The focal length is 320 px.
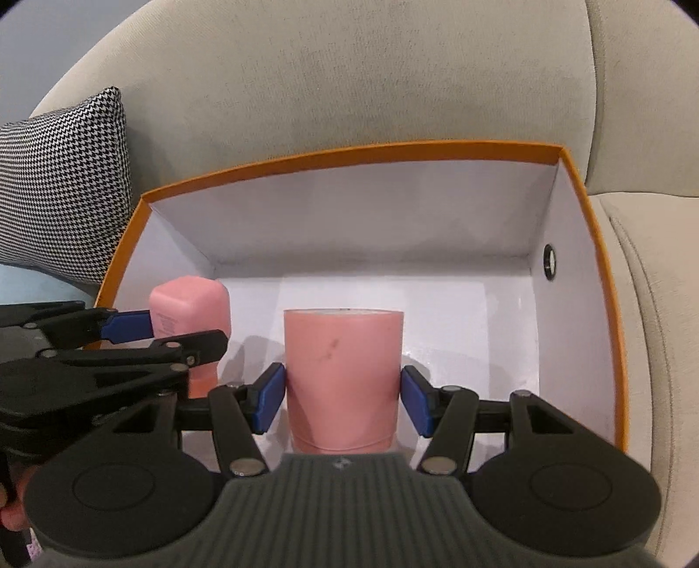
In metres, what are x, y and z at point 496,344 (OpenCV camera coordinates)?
(0.097, 0.031, 0.194)

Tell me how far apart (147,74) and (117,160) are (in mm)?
93

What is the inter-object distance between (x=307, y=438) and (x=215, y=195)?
161 mm

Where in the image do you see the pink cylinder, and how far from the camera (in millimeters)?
(343, 376), 113 millimeters

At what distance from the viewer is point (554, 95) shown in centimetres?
19.9

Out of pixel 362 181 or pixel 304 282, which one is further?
pixel 304 282

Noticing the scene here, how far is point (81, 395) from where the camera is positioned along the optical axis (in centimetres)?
6.9

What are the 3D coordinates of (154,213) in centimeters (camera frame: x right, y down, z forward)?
(-13.8, -6.1, 20.8)

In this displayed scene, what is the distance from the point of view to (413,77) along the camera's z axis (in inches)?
8.60

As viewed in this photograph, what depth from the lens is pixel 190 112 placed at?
10.17 inches

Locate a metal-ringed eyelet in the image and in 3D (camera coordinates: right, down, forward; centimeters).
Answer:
[549,261], at (12.8, -2.2, 17.7)

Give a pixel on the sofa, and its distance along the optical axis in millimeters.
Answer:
(350,79), 227 millimeters

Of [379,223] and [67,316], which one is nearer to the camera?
[67,316]

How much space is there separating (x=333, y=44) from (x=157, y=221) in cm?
19.4

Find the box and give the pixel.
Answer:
(603,306)

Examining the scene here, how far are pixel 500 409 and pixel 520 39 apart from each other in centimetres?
27.2

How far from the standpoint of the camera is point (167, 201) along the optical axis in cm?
20.2

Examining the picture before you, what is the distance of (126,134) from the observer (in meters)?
0.273

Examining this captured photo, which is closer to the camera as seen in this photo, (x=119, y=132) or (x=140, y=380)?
(x=140, y=380)

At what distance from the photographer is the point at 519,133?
0.231 meters

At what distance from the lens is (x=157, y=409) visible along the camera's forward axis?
2.97 inches
